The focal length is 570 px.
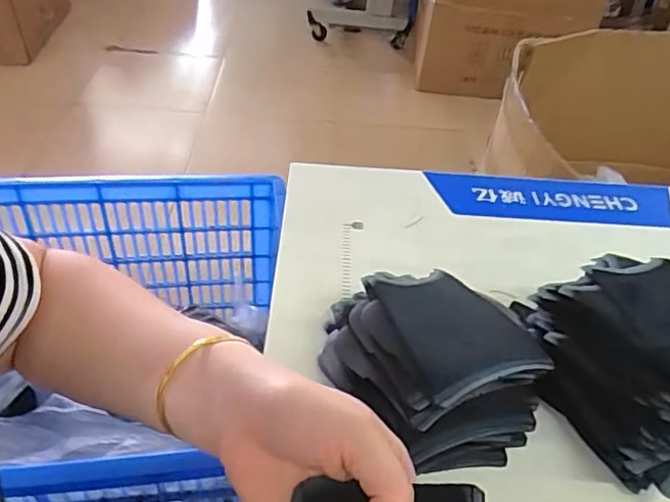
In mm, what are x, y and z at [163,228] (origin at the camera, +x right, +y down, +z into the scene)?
(-270, -36, 892)

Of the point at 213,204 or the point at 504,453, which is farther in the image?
the point at 213,204

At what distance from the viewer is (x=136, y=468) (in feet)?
1.711

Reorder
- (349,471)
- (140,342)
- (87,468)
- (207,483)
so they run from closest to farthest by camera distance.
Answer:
(349,471)
(140,342)
(87,468)
(207,483)

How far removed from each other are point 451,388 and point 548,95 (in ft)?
3.709

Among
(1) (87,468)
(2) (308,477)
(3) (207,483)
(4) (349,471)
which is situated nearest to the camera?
(4) (349,471)

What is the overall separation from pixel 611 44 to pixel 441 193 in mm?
873

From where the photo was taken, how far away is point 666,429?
356 mm

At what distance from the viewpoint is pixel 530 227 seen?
592mm

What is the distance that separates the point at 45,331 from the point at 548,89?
122.7 cm

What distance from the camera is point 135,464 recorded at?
0.524m

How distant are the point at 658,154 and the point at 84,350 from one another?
140.0 centimetres

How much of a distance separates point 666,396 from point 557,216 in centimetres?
29.1

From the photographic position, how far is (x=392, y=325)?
0.393 m

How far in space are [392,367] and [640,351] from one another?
0.160 meters

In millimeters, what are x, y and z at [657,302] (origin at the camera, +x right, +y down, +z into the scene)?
(225, 36, 400)

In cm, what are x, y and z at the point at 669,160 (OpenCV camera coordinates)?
(79.6, -21.6, 136.4)

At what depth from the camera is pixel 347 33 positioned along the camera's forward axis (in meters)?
2.743

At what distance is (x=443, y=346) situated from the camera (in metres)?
0.380

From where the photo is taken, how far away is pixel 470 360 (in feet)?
1.229

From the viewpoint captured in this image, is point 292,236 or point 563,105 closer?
point 292,236

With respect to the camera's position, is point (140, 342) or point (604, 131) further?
point (604, 131)

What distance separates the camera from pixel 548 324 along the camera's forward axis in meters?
0.425
